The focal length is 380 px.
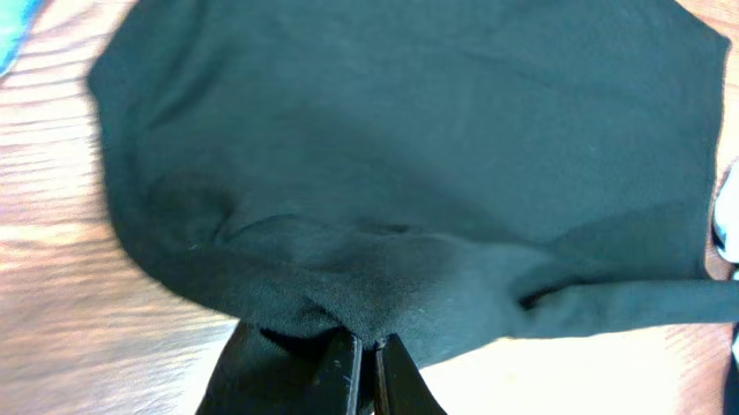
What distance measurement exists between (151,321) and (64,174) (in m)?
0.09

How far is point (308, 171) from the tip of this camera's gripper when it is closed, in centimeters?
17.1

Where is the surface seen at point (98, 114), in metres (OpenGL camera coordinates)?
(-0.150, 0.052, -0.205)

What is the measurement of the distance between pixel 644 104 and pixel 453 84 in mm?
263

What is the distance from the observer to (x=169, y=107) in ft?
0.72

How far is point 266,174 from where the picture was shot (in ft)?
0.78

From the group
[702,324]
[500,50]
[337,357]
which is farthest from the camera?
[702,324]

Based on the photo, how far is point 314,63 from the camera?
25.6 centimetres

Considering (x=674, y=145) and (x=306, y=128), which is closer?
(x=306, y=128)

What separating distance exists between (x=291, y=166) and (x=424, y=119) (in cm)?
11.1

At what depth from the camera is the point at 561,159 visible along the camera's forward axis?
0.35 meters

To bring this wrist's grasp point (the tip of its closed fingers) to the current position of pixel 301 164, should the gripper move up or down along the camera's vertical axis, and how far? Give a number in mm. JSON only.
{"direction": "up", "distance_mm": 63}

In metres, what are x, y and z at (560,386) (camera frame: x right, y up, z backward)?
(0.177, -0.167, -0.347)

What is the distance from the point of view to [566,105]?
359 millimetres

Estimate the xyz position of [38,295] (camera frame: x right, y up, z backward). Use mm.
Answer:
(-171, -45, -191)

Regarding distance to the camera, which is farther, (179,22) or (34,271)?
(179,22)

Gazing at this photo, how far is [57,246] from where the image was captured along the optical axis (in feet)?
0.64

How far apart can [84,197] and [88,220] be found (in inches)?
0.50

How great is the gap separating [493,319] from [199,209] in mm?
232

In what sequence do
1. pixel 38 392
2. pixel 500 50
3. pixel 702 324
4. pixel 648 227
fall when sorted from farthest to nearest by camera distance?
pixel 702 324 > pixel 648 227 > pixel 500 50 > pixel 38 392

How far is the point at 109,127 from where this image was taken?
0.21 metres

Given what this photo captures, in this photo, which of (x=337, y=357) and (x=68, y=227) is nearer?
(x=337, y=357)

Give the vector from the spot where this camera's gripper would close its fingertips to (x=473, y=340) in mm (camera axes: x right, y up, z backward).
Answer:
(82, -70, -199)

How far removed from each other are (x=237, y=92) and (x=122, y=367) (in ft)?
0.56

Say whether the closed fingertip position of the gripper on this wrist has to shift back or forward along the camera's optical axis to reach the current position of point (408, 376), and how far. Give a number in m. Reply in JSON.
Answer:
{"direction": "back", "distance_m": 0.029}

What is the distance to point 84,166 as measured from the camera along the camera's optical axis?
202 mm

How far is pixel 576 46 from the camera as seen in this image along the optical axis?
14.48 inches
